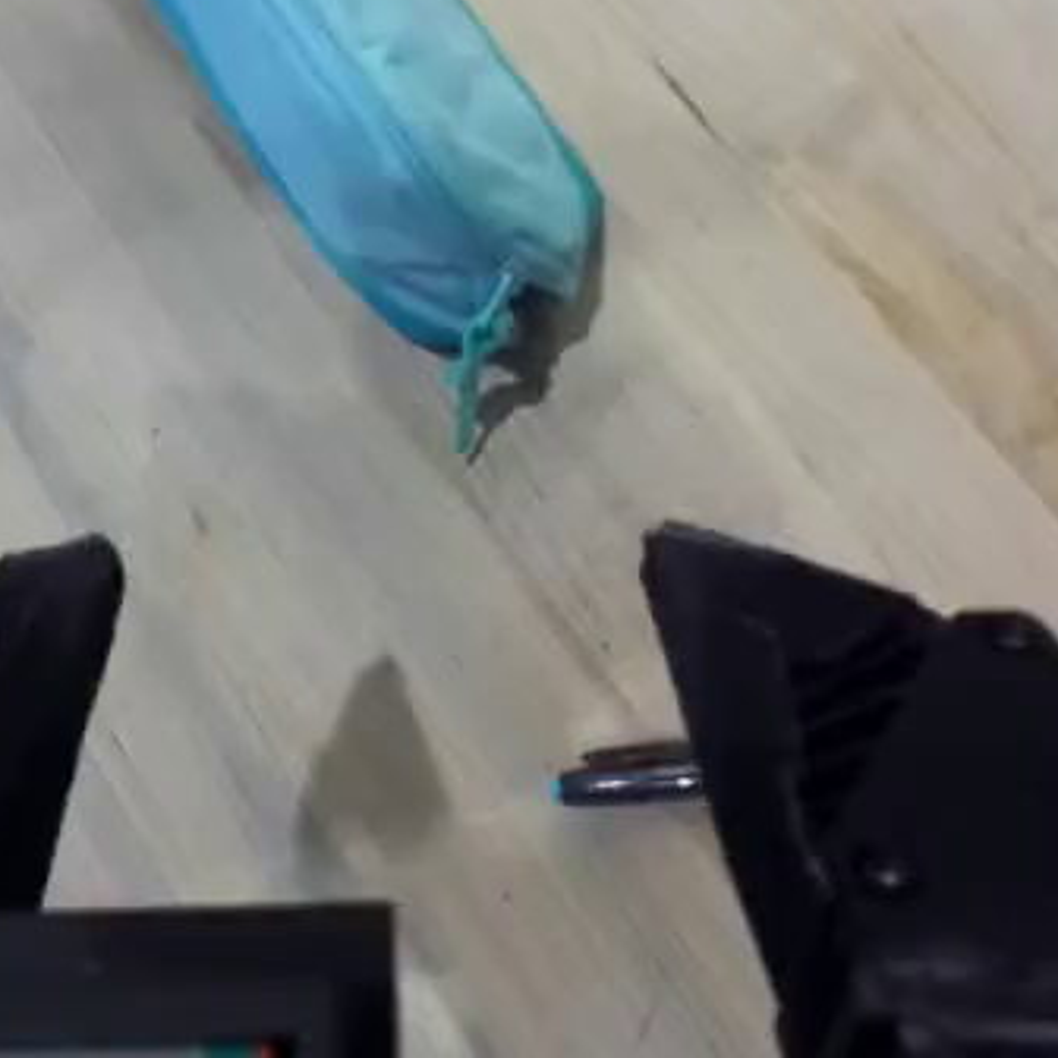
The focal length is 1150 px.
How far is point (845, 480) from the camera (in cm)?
34.1
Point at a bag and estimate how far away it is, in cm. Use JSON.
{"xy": [420, 165], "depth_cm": 29.8}
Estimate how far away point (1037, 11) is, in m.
0.355
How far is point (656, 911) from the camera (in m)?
0.331
